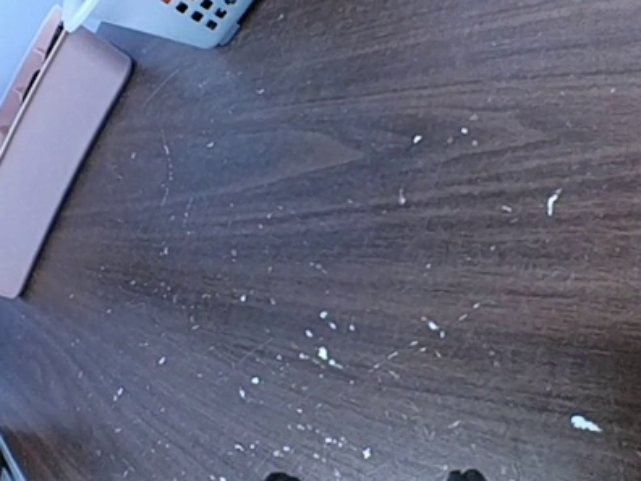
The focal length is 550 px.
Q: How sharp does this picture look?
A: It looks rather soft and grainy, with little fine detail.
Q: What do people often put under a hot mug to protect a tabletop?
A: A coaster
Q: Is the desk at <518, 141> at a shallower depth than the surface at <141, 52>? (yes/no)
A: yes
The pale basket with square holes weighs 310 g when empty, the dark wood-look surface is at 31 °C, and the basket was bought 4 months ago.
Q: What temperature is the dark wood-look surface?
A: The dark wood-look surface is at 31 °C.
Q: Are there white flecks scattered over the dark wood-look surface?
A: Yes, lots of small white flecks are scattered across it.
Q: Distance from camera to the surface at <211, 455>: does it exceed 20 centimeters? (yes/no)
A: yes
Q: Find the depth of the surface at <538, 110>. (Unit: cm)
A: 17.5
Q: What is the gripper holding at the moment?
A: Nothing that can be seen
